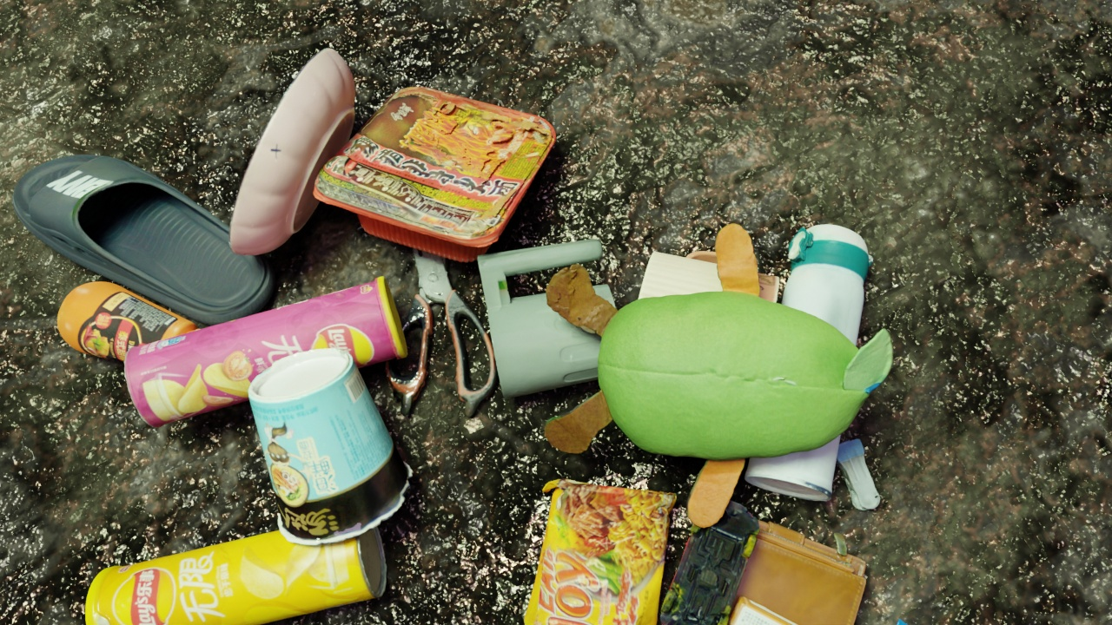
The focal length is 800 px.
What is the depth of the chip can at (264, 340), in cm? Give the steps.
Opposite edges: (130, 390), (399, 315)
Physical size across the view ~ 23.2 cm
Size in the image = sqrt((399 - 130)**2 + (390 - 315)**2) = 279 px
Depth = focal length * physical size / size in the image = 800 * 23.2 / 279 = 66.5 cm
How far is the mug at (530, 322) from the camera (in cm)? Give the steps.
Opposite edges: (539, 246), (539, 392)
Physical size across the view ~ 12.1 cm
Size in the image = 392 - 246 = 146 px
Depth = focal length * physical size / size in the image = 800 * 12.1 / 146 = 66.3 cm
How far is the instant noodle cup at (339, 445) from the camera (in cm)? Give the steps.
Opposite edges: (309, 350), (354, 537)
Physical size across the view ~ 14.8 cm
Size in the image = sqrt((354 - 309)**2 + (537 - 350)**2) = 192 px
Depth = focal length * physical size / size in the image = 800 * 14.8 / 192 = 61.7 cm
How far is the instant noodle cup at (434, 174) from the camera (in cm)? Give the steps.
Opposite edges: (365, 123), (516, 209)
Physical size across the view ~ 15.3 cm
Size in the image = sqrt((516 - 365)**2 + (209 - 123)**2) = 174 px
Depth = focal length * physical size / size in the image = 800 * 15.3 / 174 = 70.3 cm
